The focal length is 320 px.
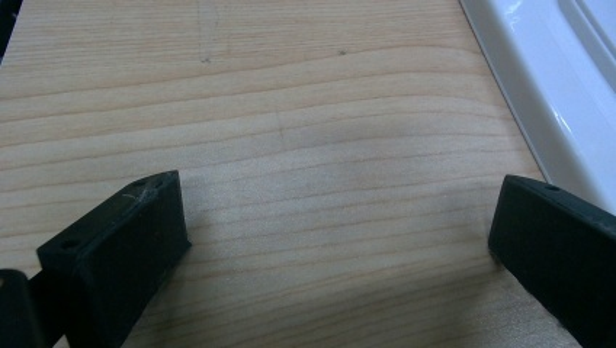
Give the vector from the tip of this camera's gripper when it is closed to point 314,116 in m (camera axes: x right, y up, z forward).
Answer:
(-0.007, 0.029, 0.002)

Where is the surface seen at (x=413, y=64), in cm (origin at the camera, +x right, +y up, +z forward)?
(4.2, 4.4, 12.6)

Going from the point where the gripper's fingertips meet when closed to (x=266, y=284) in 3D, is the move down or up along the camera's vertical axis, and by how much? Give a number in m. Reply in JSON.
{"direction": "down", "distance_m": 0.025}

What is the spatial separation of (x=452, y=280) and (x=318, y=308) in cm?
4.0

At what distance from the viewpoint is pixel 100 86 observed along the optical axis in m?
0.12

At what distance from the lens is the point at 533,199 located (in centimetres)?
7.2

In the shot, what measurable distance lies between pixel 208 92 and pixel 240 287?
73mm

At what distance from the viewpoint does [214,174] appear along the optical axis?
0.11m

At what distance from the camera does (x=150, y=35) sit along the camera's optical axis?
0.13 metres

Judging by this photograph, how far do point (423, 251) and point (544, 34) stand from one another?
3.92 inches

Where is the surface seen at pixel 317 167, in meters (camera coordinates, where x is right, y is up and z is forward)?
(0.003, 0.002, 0.107)

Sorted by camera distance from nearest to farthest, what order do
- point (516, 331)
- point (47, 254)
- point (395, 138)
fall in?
point (47, 254), point (516, 331), point (395, 138)

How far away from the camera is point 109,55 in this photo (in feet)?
0.42

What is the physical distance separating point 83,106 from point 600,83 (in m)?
0.19

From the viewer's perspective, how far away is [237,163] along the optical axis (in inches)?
4.23

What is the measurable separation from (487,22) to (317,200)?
0.338 feet

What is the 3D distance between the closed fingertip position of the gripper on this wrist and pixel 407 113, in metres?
0.04

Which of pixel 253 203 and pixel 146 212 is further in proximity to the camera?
pixel 253 203

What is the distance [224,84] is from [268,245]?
65mm

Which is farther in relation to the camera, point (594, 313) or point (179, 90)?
point (179, 90)

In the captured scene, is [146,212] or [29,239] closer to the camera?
[146,212]

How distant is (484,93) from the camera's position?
0.12 metres

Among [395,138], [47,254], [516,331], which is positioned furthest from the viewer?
[395,138]

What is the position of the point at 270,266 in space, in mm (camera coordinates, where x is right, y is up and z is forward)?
(-11, -27, 93)

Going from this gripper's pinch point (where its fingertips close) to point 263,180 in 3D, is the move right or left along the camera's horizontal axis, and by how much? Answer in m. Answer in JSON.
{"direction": "left", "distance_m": 0.024}

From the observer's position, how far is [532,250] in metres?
0.07

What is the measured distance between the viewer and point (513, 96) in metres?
0.12
